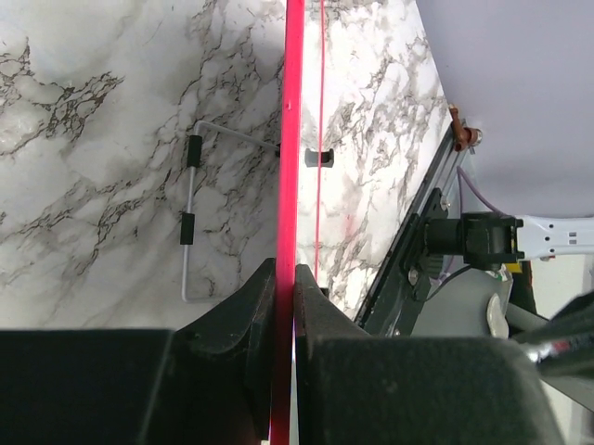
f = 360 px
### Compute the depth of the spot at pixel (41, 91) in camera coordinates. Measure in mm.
229 mm or so.

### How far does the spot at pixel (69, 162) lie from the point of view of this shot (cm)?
Maybe 24.0 cm.

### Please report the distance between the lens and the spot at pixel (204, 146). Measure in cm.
About 31.8 cm from the camera.

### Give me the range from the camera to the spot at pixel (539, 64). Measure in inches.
Depth: 24.9 in.

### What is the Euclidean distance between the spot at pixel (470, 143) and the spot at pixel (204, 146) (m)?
Roughly 0.628 m.

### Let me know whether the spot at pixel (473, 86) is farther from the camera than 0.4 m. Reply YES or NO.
YES

